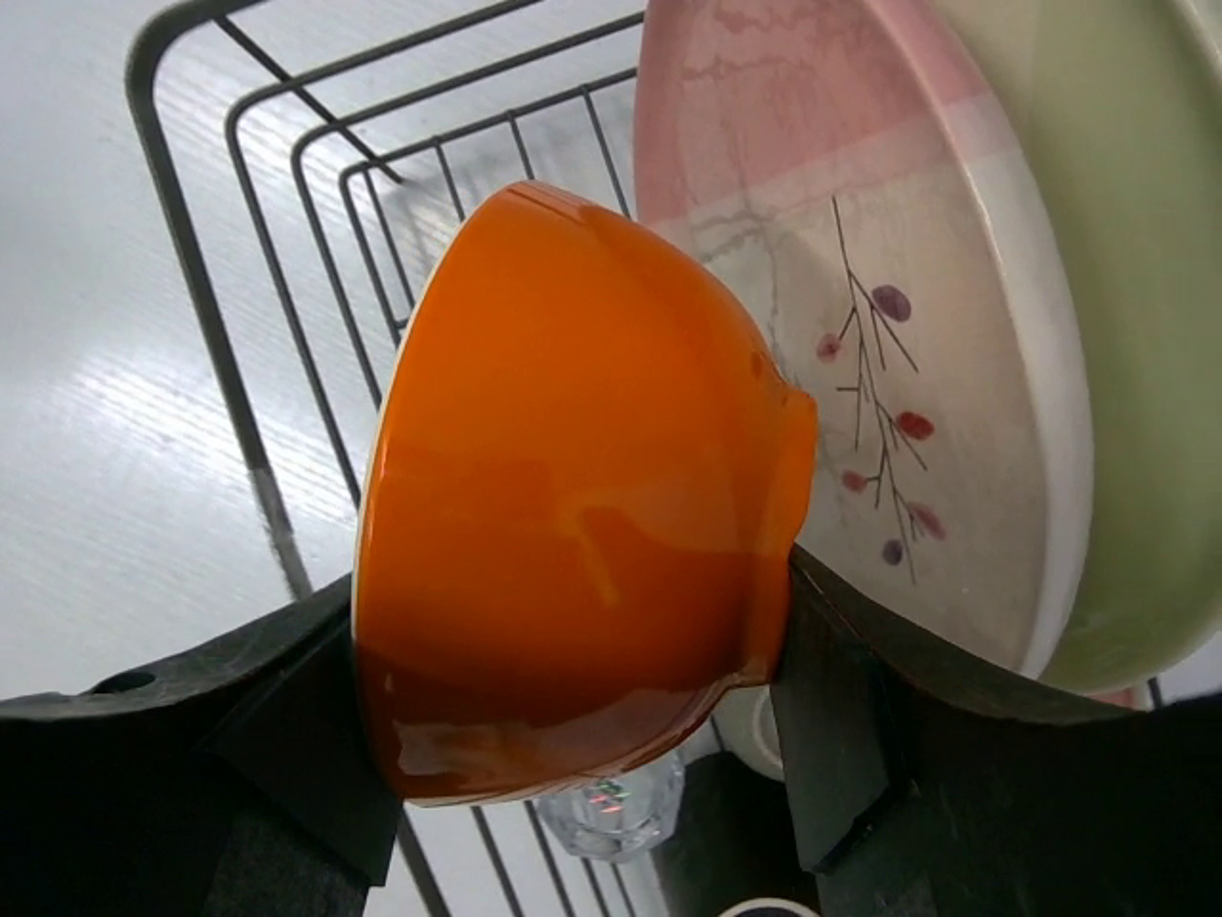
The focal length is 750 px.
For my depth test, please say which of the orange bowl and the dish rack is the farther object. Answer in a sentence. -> Between the dish rack and the orange bowl, the one that lies farther from the camera is the dish rack.
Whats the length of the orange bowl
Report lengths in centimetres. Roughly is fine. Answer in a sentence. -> From one end to the other, the orange bowl is roughly 9 centimeters.
